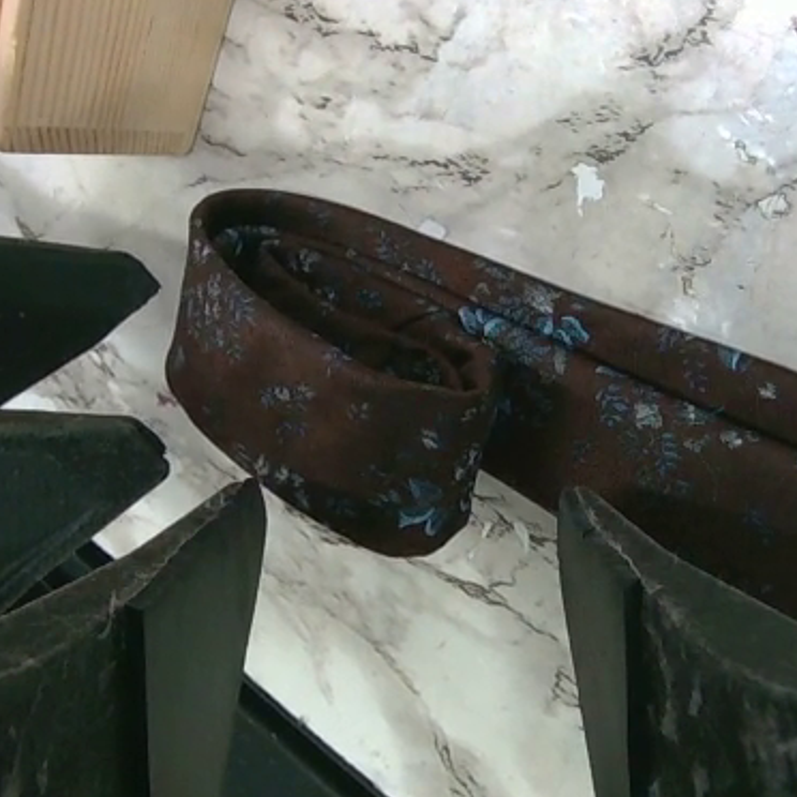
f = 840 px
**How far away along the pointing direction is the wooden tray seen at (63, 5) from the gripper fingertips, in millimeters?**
97 mm

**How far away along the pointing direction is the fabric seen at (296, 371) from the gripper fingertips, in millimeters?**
17 mm

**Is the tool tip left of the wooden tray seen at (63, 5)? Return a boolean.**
false

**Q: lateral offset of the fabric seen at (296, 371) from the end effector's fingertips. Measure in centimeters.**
1.9 cm to the left

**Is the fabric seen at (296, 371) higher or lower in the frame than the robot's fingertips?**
higher

